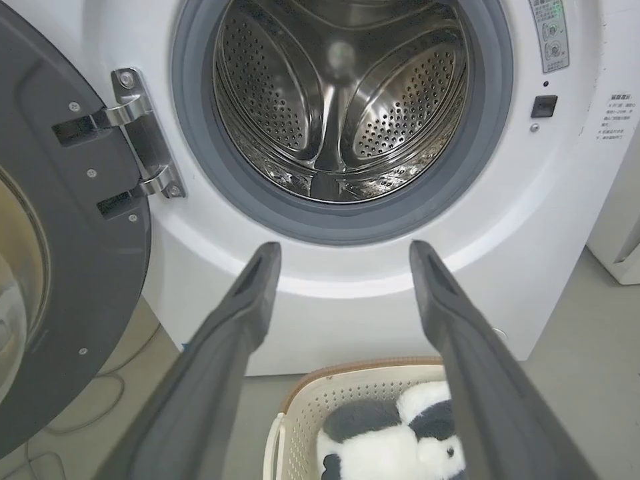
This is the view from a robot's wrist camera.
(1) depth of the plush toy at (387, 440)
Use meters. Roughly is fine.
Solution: approx. 0.41 meters
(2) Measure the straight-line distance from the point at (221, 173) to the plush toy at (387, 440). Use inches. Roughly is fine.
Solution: approx. 15 inches
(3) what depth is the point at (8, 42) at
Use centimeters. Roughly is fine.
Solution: approx. 24 centimeters
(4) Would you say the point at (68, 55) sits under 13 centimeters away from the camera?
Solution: no
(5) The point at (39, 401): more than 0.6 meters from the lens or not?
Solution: no
